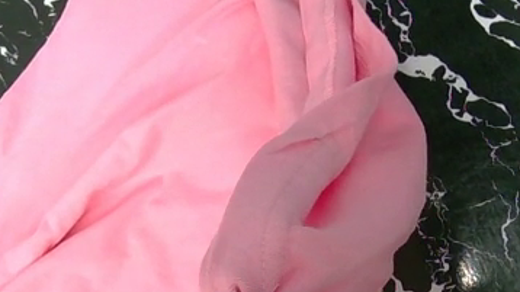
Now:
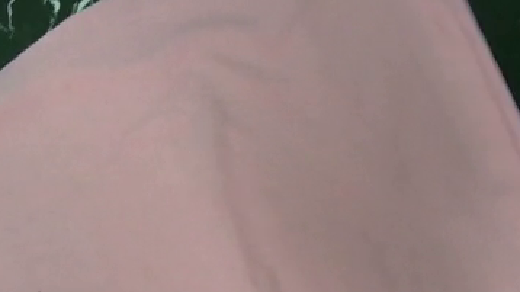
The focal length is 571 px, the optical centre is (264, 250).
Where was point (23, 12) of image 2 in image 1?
out of view
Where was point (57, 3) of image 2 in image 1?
out of view
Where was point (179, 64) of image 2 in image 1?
out of view
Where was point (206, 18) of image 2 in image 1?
out of view
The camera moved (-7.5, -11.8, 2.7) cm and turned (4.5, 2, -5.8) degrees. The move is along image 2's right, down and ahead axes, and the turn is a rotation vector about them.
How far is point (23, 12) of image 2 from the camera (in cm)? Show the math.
In image 1: out of view, so can't triangulate
Estimated depth: about 44.6 cm
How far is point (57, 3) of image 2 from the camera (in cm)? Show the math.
In image 1: out of view, so can't triangulate
Estimated depth: about 43.8 cm
